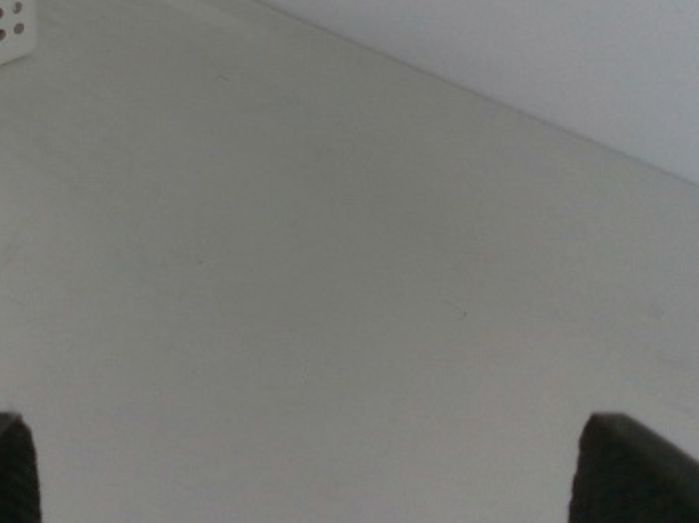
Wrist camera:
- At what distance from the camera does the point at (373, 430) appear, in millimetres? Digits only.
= 423
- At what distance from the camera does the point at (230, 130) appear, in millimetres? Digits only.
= 600
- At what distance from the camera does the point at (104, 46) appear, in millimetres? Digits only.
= 670
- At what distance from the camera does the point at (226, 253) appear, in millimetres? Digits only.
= 505
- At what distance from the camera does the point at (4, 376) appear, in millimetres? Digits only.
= 419
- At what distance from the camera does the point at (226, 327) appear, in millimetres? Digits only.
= 461
